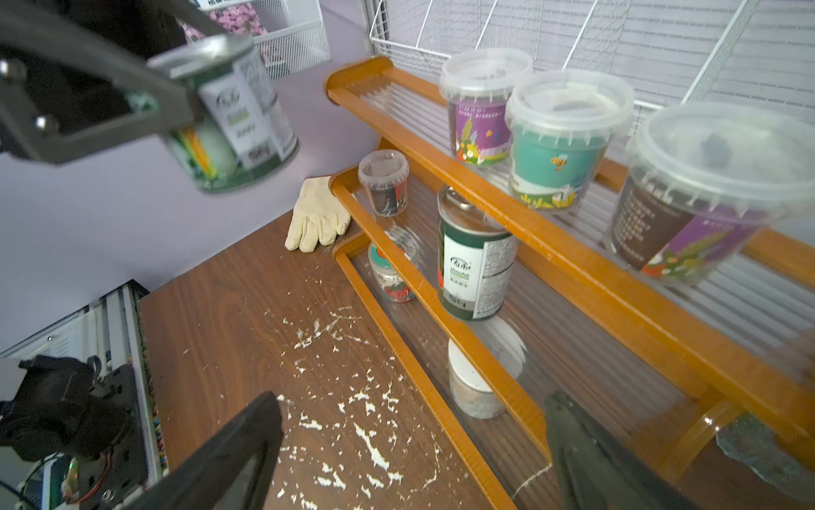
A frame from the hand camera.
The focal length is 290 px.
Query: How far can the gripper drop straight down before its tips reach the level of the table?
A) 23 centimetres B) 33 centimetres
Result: B
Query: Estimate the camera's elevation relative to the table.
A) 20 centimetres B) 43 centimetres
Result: B
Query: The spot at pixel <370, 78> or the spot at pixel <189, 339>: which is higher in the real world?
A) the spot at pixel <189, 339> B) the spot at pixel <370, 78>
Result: B
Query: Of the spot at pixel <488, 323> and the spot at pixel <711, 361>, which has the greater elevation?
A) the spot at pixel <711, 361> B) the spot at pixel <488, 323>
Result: A
